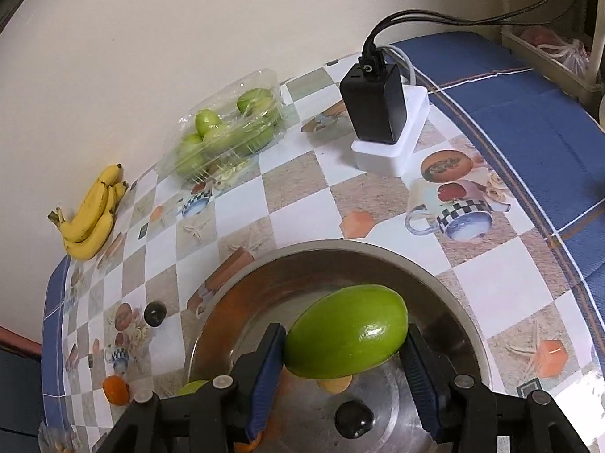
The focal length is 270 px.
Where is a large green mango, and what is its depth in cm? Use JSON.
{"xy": [348, 332], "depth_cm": 9.6}
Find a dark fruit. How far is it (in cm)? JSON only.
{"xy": [354, 419], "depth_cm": 15.8}
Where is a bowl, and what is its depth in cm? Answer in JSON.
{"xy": [341, 252], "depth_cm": 19.8}
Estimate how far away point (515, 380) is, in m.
0.153
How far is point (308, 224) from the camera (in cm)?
25.3
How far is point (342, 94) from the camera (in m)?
0.185
